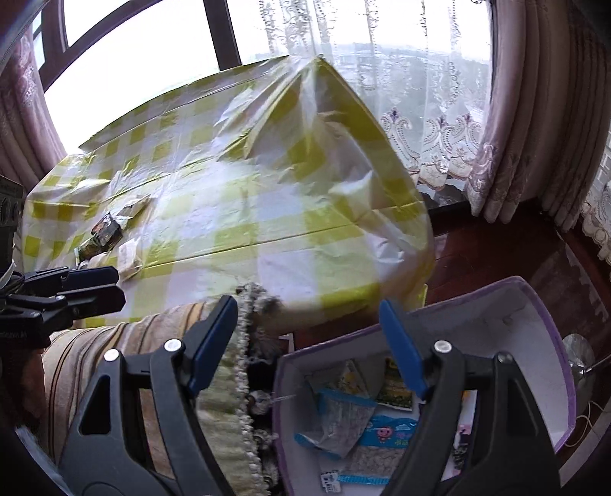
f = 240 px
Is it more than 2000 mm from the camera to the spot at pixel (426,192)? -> Nope.
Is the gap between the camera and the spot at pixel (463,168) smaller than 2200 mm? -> Yep.
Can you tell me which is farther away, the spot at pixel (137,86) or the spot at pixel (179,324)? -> The spot at pixel (137,86).
